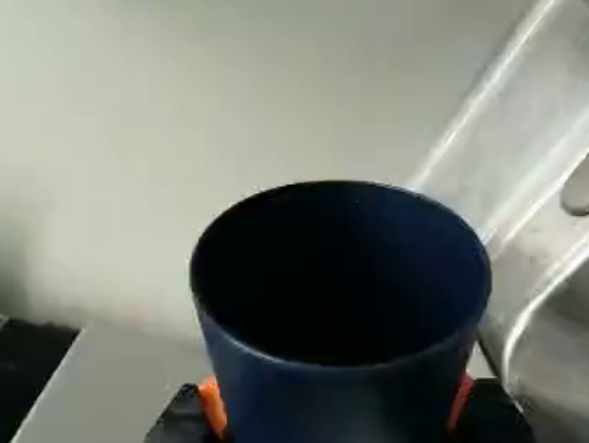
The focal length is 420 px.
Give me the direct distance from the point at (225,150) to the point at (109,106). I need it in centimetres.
11.0 centimetres.
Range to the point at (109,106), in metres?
0.432 metres.
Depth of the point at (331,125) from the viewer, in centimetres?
42.9 centimetres.
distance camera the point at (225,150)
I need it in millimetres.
445 millimetres.
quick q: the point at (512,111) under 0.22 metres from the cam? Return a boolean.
False
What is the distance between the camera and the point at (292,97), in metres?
0.419 metres.
